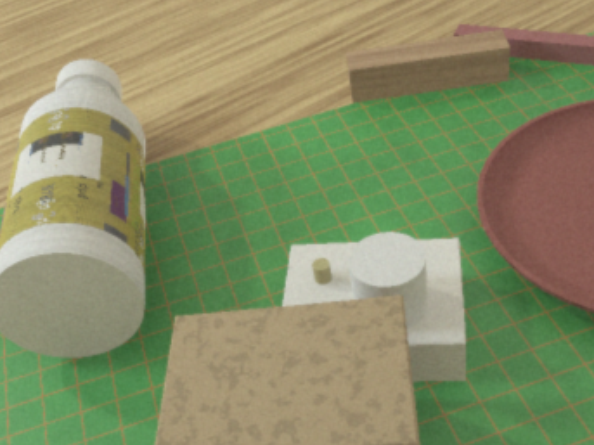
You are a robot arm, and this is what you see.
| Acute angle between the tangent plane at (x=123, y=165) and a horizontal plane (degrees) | 61 |
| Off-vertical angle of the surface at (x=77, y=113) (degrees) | 75 |
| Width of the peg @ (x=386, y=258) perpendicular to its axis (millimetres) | 24 |
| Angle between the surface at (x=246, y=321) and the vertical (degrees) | 90 |
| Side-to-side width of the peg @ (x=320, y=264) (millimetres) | 6 |
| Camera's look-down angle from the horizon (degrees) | 41 |
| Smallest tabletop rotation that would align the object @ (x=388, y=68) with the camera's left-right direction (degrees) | 2 |
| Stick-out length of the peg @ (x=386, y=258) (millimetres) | 22 |
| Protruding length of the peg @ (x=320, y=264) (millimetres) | 7 |
